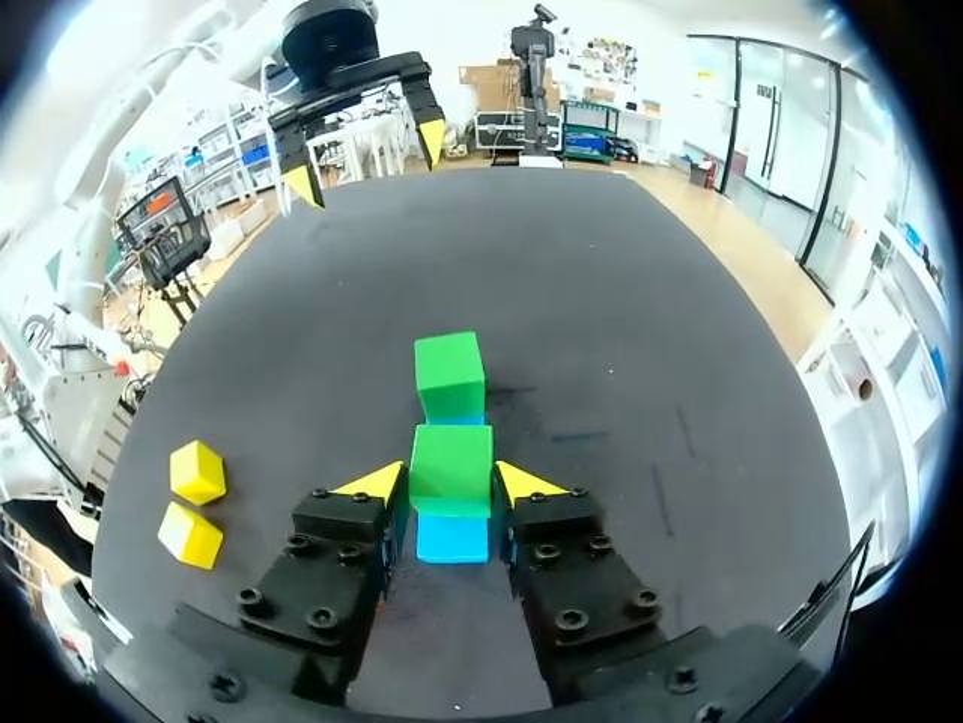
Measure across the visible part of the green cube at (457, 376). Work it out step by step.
Physical size ≈ 2.9 cm
Edge pixels: (418, 383), (483, 372)
Size in the image = sqrt((483 - 418)^2 + (383 - 372)^2) = 66 px
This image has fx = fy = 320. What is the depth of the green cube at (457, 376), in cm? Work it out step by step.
Depth = focal length * physical size / size in the image = 320 * 2.9 / 66 = 14.1 cm
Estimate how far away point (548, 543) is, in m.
0.07
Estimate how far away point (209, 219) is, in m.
2.78
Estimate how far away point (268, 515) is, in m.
0.15
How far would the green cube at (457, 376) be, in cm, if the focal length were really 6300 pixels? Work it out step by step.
Depth = focal length * physical size / size in the image = 6300 * 2.9 / 66 = 276.8 cm
